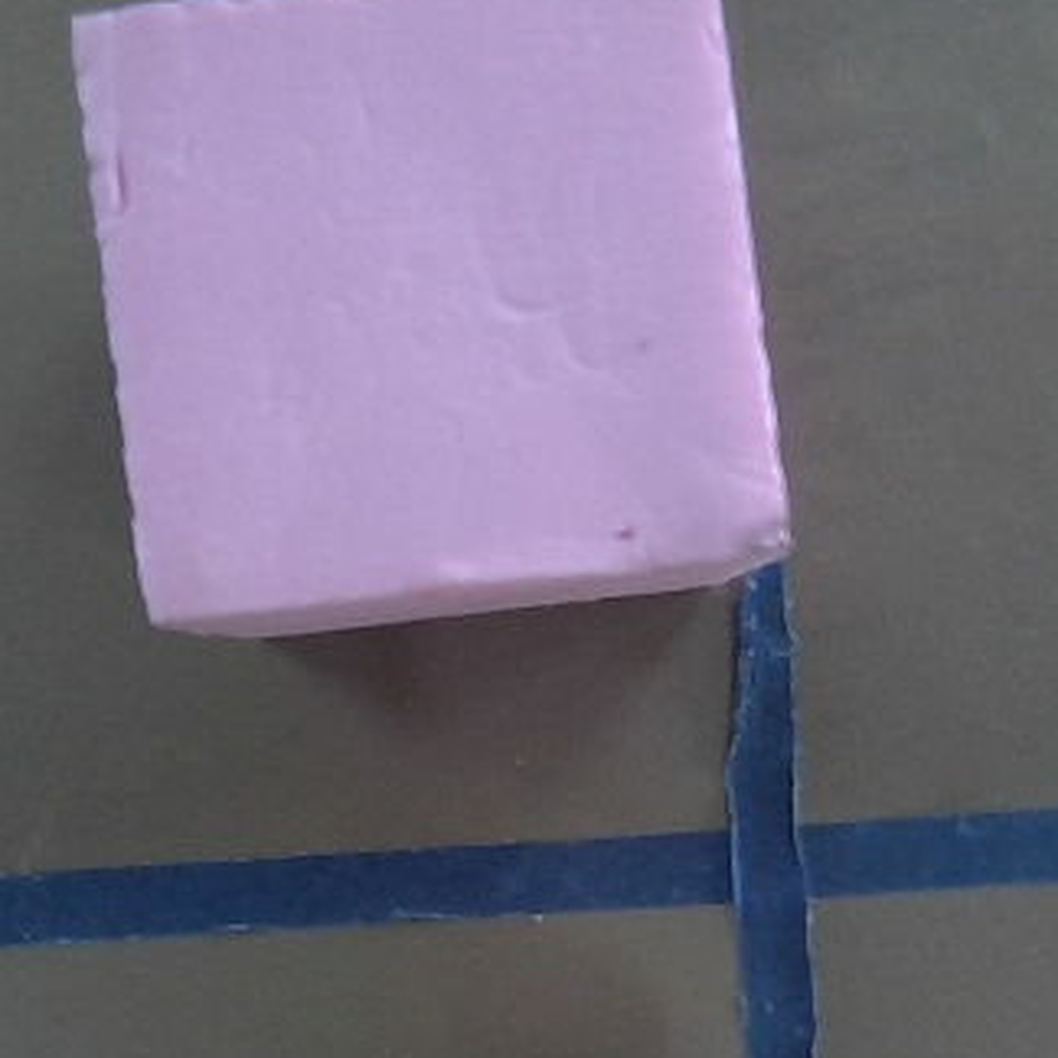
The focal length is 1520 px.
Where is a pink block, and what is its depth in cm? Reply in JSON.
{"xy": [422, 213], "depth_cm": 14.5}
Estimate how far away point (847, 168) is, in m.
0.20
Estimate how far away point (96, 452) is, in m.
0.20
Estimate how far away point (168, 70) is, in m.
0.14
